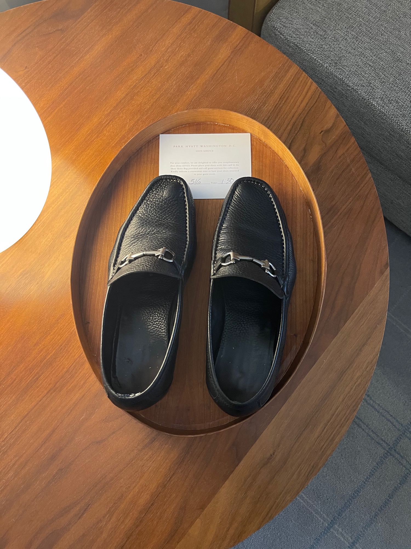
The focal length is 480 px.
- How much distance lies between the black leather loafer at (248, 297) and the oval wooden tray at (191, 344), point to point?
[A] 3.7 inches
[B] 2.5 inches
- [A] 3.7 inches
- Let me know the depth of the oval wooden tray at (191, 344).
[A] 23.6 inches
[B] 237.7 inches
[C] 110.1 inches
[D] 51.0 inches
- [A] 23.6 inches
- i need the depth for the black leather loafer at (248, 297)
[A] 24.2 inches
[B] 14.6 inches
- [A] 24.2 inches
- The white paper card at (206, 160) is it farther from camera than pixel (2, 210)?
[A] No
[B] Yes
- [B] Yes
- Taking depth into account, what's the distance between the pair of black shoes at (229, 304) and the white paper card at (206, 160)?
[A] 4.7 inches
[B] 7.7 inches
- [B] 7.7 inches
- Checking: how far is the pair of black shoes at (229, 304) from my camera right now?
[A] 114.0 inches
[B] 52.7 inches
[C] 24.4 inches
[D] 11.3 inches
- [C] 24.4 inches
- How far from the camera would you say the silver horsebit buckle at (246, 258) is?
[A] 7.6 inches
[B] 22.6 inches
[C] 13.1 inches
- [B] 22.6 inches
- How far is the silver horsebit buckle at (246, 258) away from pixel (98, 456)?
[A] 22.0 inches
[B] 6.2 inches
[C] 11.7 inches
[D] 3.3 inches
- [C] 11.7 inches
